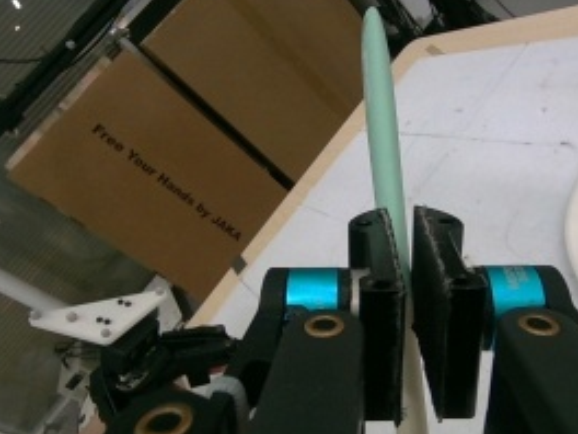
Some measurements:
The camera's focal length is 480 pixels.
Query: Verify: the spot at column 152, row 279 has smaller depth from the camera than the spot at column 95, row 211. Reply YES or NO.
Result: NO
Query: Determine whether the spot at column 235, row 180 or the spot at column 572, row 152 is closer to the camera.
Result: the spot at column 572, row 152
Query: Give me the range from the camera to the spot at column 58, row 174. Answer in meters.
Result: 1.91 m
